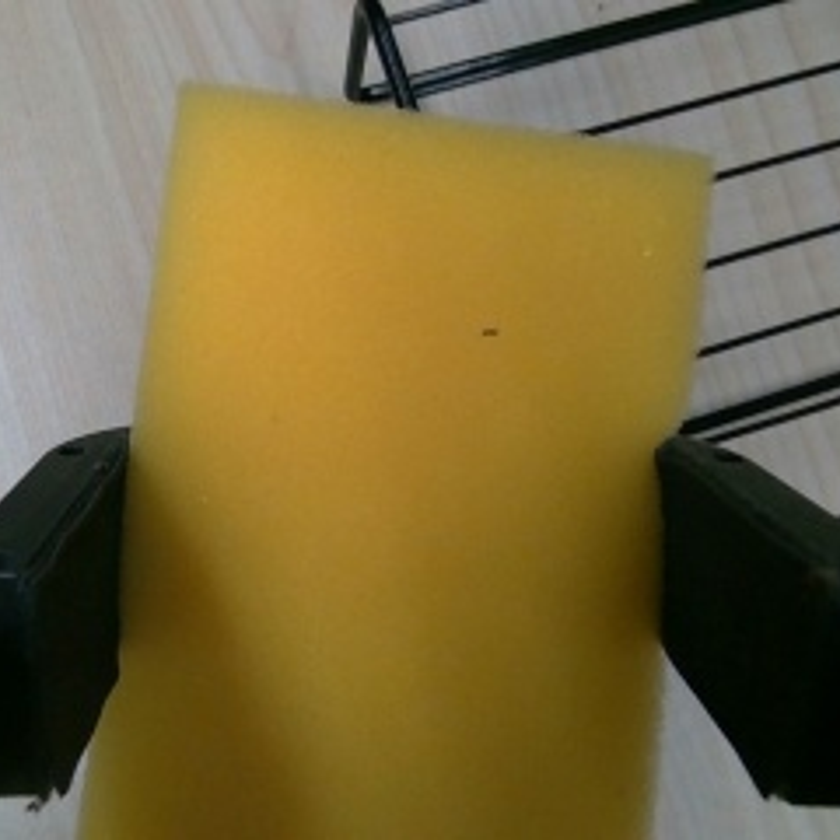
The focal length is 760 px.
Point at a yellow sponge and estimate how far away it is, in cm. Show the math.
Pixel: (428, 288)
Endpoints: (130, 461), (656, 512)
Size in the image = √((656 − 130)² + (512 − 461)²) = 528 px
Actual size ≈ 5.7 cm
Distance = focal length × actual size ÷ size in the image = 760 × 5.7 ÷ 528 = 8.2 cm
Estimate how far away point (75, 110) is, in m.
0.191
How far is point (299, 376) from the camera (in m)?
0.078
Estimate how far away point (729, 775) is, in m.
0.187
